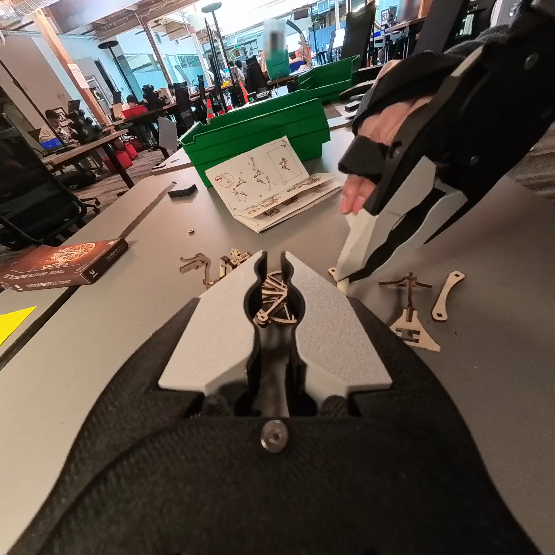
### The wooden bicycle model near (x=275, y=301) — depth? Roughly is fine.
0.21 m

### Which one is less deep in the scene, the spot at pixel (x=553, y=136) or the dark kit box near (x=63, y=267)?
the dark kit box near (x=63, y=267)

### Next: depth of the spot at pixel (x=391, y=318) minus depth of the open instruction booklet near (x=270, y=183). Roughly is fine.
-0.22 m

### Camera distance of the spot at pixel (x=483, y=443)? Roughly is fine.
0.12 m

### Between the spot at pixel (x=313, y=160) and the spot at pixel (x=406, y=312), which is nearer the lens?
the spot at pixel (x=406, y=312)

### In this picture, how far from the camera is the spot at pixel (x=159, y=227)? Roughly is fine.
0.43 m

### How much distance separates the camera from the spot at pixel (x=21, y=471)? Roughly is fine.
0.17 m

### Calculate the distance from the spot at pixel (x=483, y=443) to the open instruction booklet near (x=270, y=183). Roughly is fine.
0.40 m

